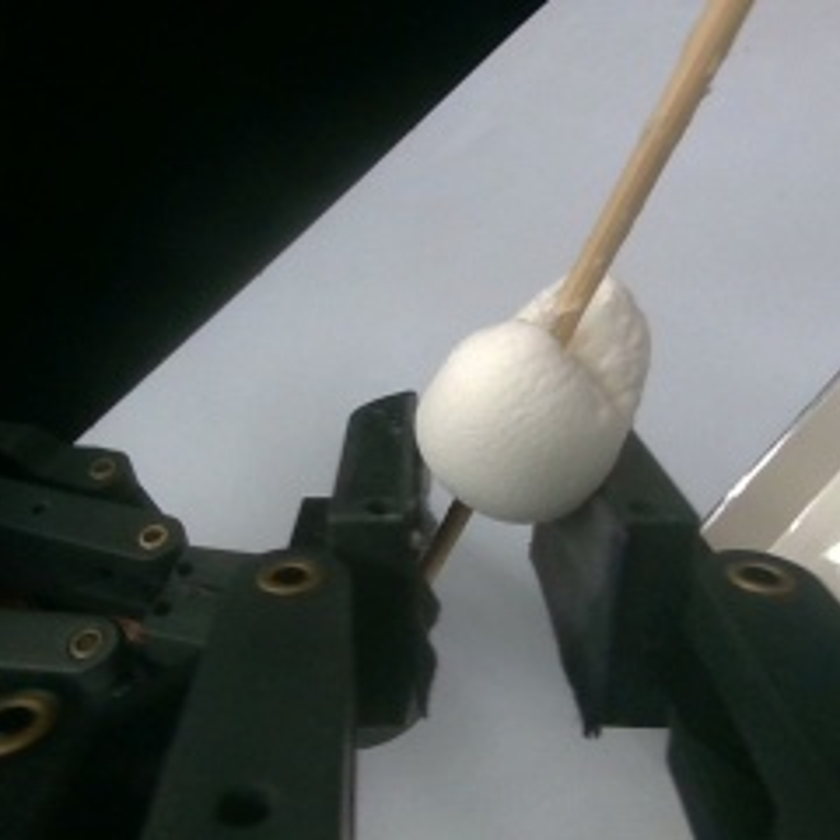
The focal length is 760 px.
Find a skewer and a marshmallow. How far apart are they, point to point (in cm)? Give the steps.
Skewer: pixel (603, 246), depth ≈ 7.5 cm
Marshmallow: pixel (526, 411), depth ≈ 7.6 cm
Gap across the image ≈ 1.8 cm
Depth gap = 7.6 - 7.5 = 0.1 cm
Straight-line distance = sqrt(gap across the image^2 + depth gap^2) = sqrt(1.8^2 + 0.1^2) = 1.8 cm
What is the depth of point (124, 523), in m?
0.126
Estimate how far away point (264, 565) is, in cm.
7.5
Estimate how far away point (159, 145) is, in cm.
81.6
